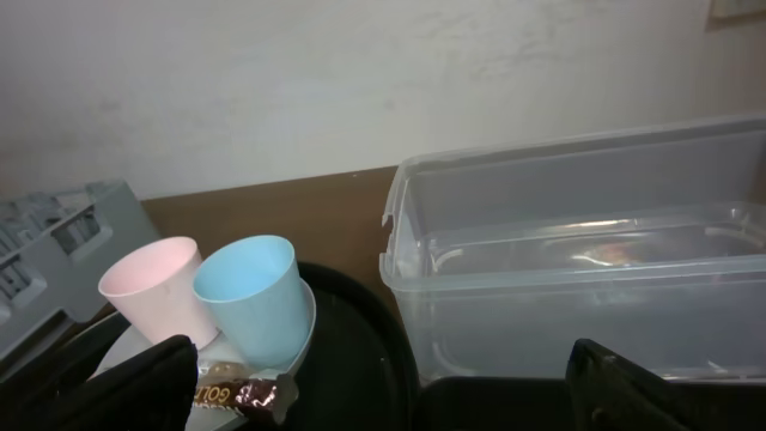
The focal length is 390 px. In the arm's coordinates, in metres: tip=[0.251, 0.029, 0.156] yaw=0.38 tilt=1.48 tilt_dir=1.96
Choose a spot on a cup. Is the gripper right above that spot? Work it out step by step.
Cup: pixel (272, 319)
Spot straight below the gripper: below the picture
Gap right in the picture ≈ -0.095 m
Gap up in the picture ≈ 0.129 m
Picture right, in the arm's axes = (cos(yaw), sin(yaw)) = (cos(0.38), sin(0.38)) = (0.929, 0.371)
Picture up, in the arm's axes = (-sin(yaw), cos(yaw)) = (-0.371, 0.929)
Move = gap right × picture right + gap up × picture up = -0.095 × (0.929, 0.371) + 0.129 × (-0.371, 0.929) = (-0.136, 0.085) m
New position = tip + move = (0.251, 0.029) + (-0.136, 0.085) = (0.115, 0.114) m
Distance to move = √((-0.136)² + 0.085²) = 0.160 m
Lined up (within 0.02 m)? 0.160 ≥ 0.02, so no
